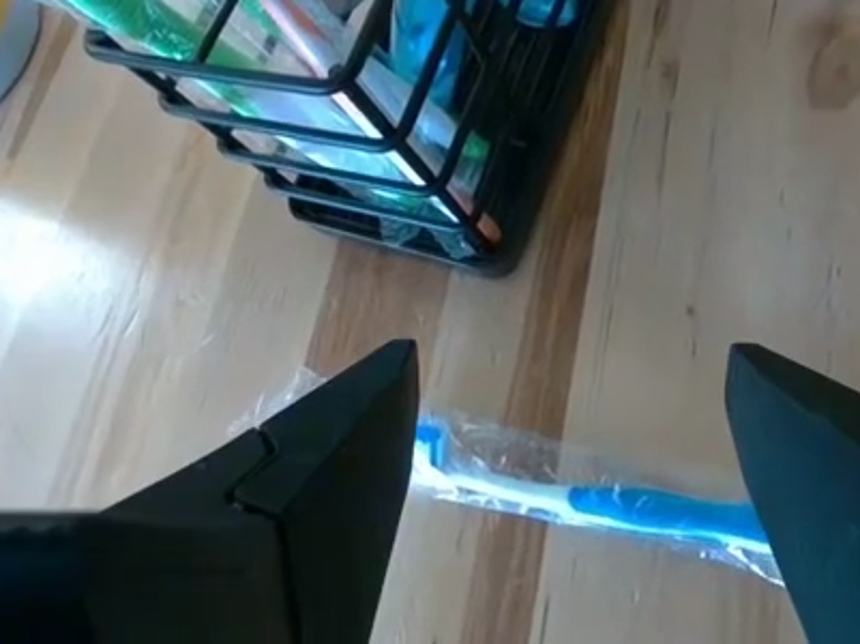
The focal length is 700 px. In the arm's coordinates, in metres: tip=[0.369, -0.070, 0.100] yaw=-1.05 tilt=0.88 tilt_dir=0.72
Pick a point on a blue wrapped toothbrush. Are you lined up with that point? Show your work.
Blue wrapped toothbrush: at (610, 503)
Where the gripper would land if it went straight down: (620, 485)
Gap right in the picture ≈ -0.002 m
Gap up in the picture ≈ -0.004 m
Picture right, in the arm's axes = (cos(yaw), sin(yaw)) = (cos(-1.05), sin(-1.05)) = (0.498, -0.867)
Picture up, in the arm's axes = (-sin(yaw), cos(yaw)) = (0.867, 0.498)
Move = gap right * picture right + gap up * picture up = -0.002 * (0.498, -0.867) + (-0.004) * (0.867, 0.498) = (-0.004, 0.000) m
Goal = tip + move = (0.369, -0.070) + (-0.004, 0.000) = (0.365, -0.070) m
Length of the move = sqrt((-0.004)^2 + 0.000^2) = 0.004 m
Lined up (within 0.02 m)? 0.004 < 0.02, so yes
